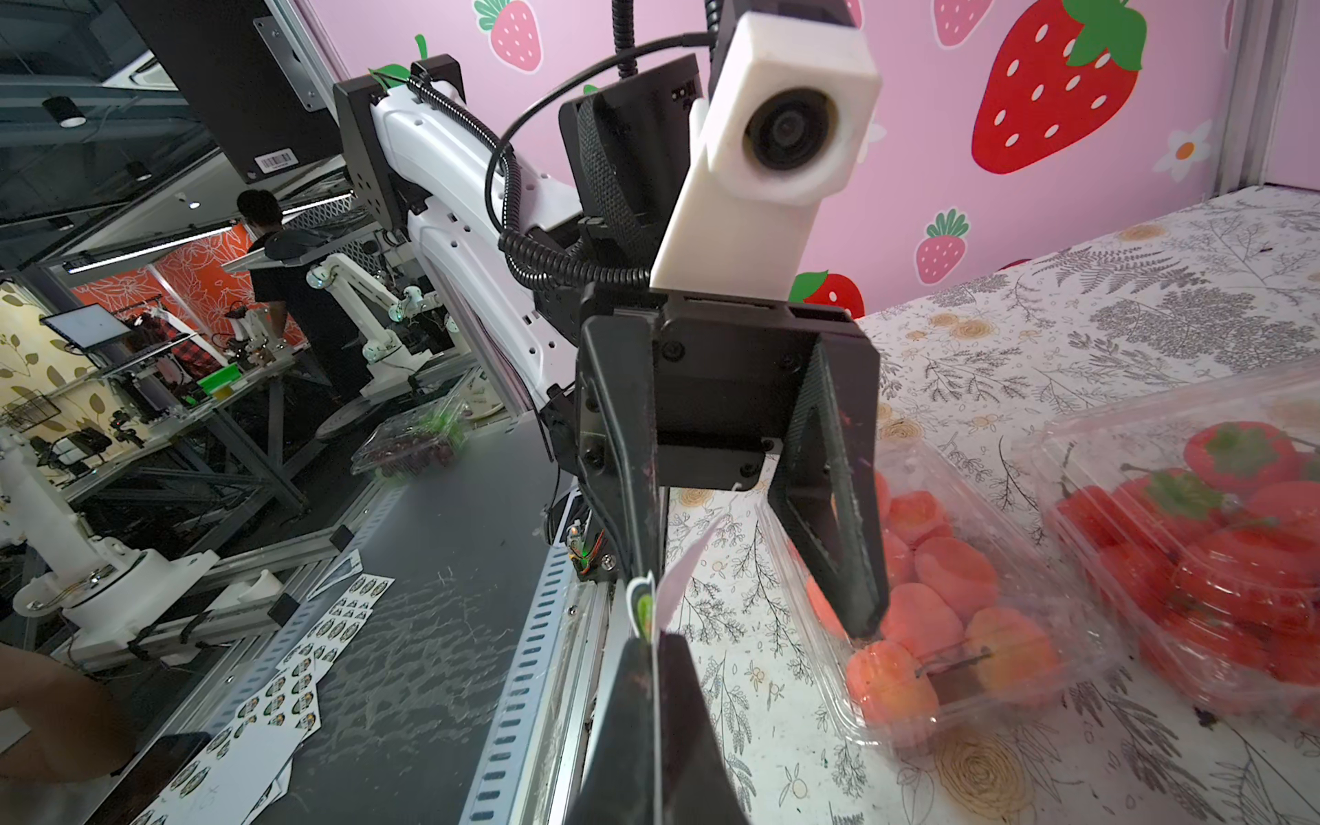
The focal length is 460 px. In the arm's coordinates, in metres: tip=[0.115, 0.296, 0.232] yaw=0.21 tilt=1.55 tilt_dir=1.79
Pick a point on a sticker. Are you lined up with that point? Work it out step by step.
Sticker: pixel (641, 606)
Going straight down, the gripper lands: below the image
Error right in the image ≈ 0.006 m
Error up in the image ≈ -0.006 m (measured in the arm's xy plane; from this camera angle, the point appears above the landing spot)
Image right, in the arm's axes = (cos(yaw), sin(yaw)) = (cos(0.21), sin(0.21)) = (0.978, 0.208)
Image up, in the arm's axes = (-sin(yaw), cos(yaw)) = (-0.208, 0.978)
Move = error right · image right + error up · image up = 0.006 · (0.978, 0.208) + (-0.006) · (-0.208, 0.978) = (0.007, -0.005) m
New position = tip + move = (0.115, 0.296) + (0.007, -0.005) = (0.122, 0.291) m
Length of the move = √(0.007² + (-0.005)²) = 0.009 m
Lined up (within 0.02 m)? 0.009 < 0.02, so yes
